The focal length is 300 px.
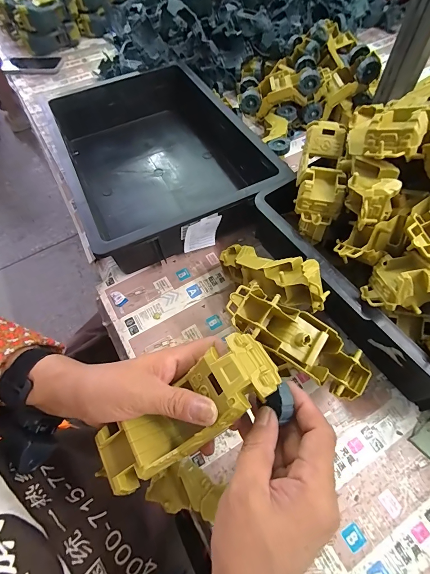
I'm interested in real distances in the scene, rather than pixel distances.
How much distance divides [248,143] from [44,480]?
1.840 feet

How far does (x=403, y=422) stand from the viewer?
0.369m

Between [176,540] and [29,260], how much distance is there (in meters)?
1.453

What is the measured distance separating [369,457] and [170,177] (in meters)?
0.551

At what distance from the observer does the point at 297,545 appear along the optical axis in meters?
0.175

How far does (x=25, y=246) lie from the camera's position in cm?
149.6

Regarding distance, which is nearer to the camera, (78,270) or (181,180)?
(181,180)

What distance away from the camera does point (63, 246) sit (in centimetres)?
145.7

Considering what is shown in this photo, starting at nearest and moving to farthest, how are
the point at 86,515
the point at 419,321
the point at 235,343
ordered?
1. the point at 235,343
2. the point at 86,515
3. the point at 419,321

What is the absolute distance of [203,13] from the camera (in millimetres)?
739

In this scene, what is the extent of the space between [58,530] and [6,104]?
2640 mm

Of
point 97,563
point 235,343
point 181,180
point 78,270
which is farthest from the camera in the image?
point 78,270

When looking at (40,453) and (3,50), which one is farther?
(3,50)

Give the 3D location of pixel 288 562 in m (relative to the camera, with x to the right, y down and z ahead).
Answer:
(0.042, 0.159, 0.174)

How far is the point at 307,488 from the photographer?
187mm

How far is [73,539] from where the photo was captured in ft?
0.882

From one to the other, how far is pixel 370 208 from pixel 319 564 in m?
0.374

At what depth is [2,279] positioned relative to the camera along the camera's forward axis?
138.9 centimetres

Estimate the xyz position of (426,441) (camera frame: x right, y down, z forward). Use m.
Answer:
(0.251, 0.183, 0.357)

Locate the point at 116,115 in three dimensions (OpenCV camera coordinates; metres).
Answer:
(-0.225, -0.391, 0.685)

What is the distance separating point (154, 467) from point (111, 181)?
20.93 inches

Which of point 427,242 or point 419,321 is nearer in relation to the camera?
point 427,242

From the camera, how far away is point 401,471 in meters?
0.345
